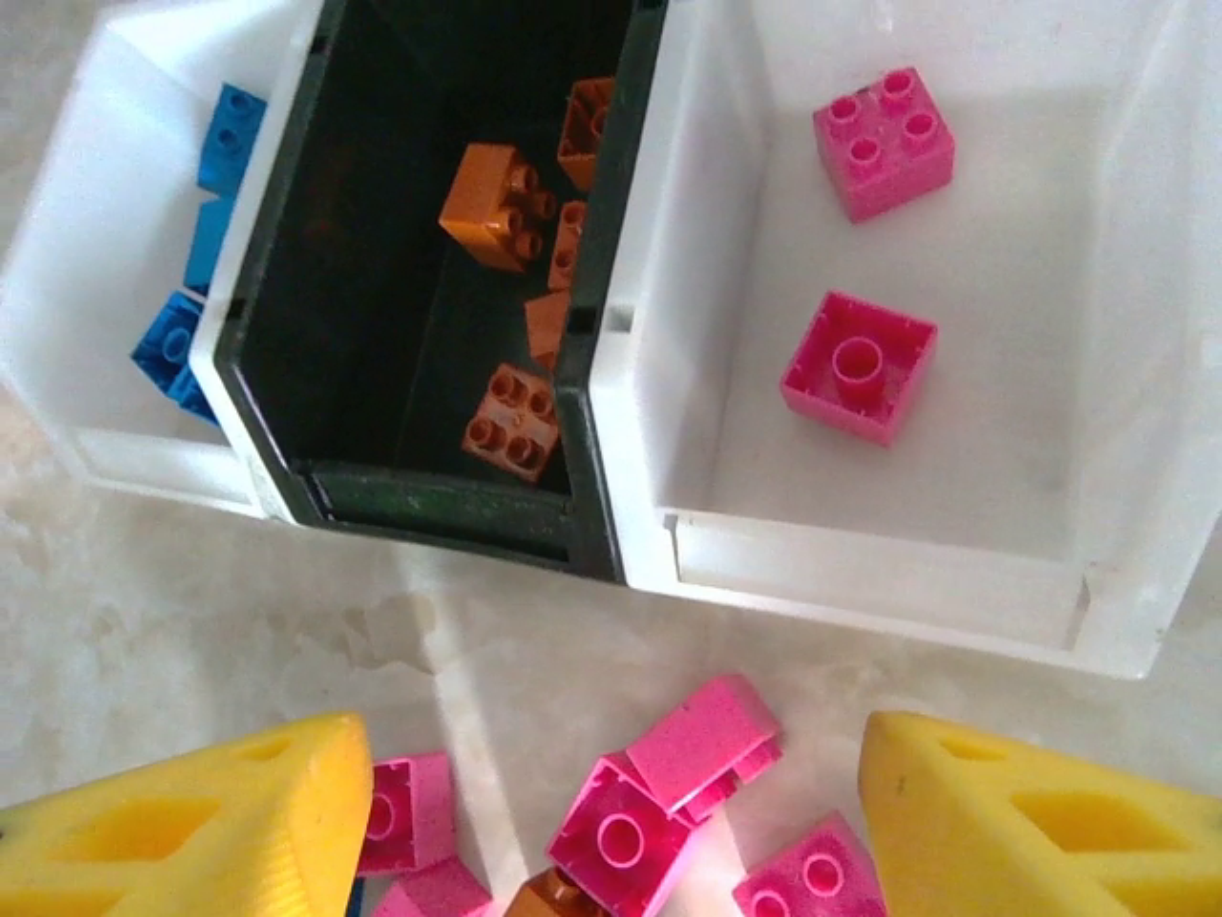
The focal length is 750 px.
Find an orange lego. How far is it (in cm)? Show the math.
Pixel: (493, 211)
Endpoints: (479, 263), (520, 156)
Size in pixels = √((520 - 479)² + (263 - 156)²) = 115 px
Actual size ≈ 4.0 cm
Distance from the camera = focal length × actual size / size in pixels = 750 × 4.0 / 115 = 26.1 cm
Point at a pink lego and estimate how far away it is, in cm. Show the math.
Pixel: (884, 138)
Endpoints: (861, 90), (910, 199)
Size in pixels = √((910 - 861)² + (199 - 90)²) = 120 px
Actual size ≈ 3.6 cm
Distance from the camera = focal length × actual size / size in pixels = 750 × 3.6 / 120 = 22.5 cm
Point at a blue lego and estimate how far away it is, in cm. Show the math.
Pixel: (239, 109)
Endpoints: (213, 191), (245, 93)
Size in pixels = √((245 - 213)² + (191 - 93)²) = 103 px
Actual size ≈ 4.4 cm
Distance from the camera = focal length × actual size / size in pixels = 750 × 4.4 / 103 = 32.0 cm
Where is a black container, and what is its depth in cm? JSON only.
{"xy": [367, 335], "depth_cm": 25.9}
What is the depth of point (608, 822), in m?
0.200
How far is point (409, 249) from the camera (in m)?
0.274
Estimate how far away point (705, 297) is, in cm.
20.6
